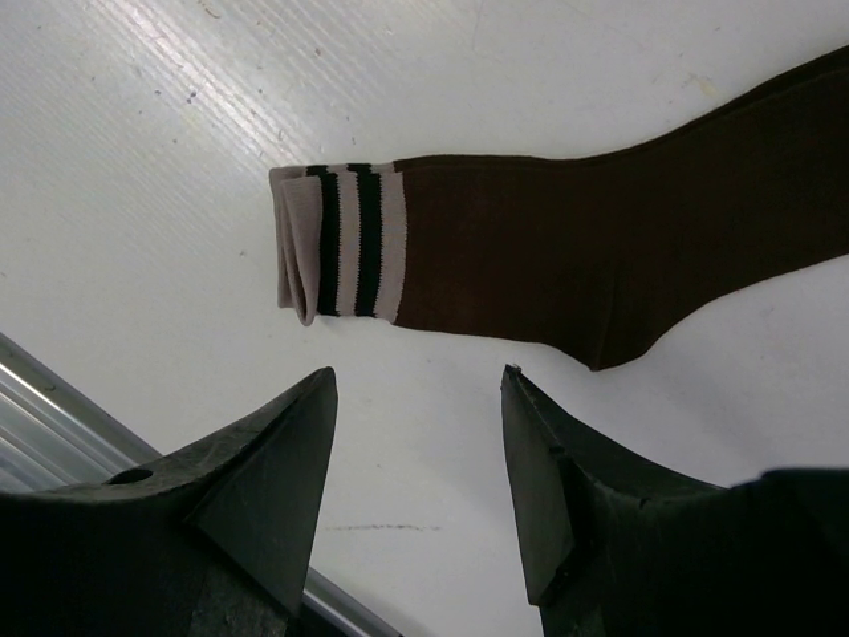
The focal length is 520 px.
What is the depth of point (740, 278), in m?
0.24
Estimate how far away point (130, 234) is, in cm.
26.3
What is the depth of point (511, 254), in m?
0.24
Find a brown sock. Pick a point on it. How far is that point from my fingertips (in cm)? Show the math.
Where the fingertips would meet: pixel (416, 380), depth ≈ 14.9 cm
Brown sock: pixel (581, 258), depth ≈ 24.1 cm
Ahead = object depth - fingertip depth = 24.1 - 14.9 = 9.2 cm
Right of the fingertips ≈ 7.3 cm
Down from the fingertips ≈ -4.5 cm
Distance = √(ahead² + right² + down²) = √(9.2² + 7.3² + (-4.5)²) = 12.6 cm
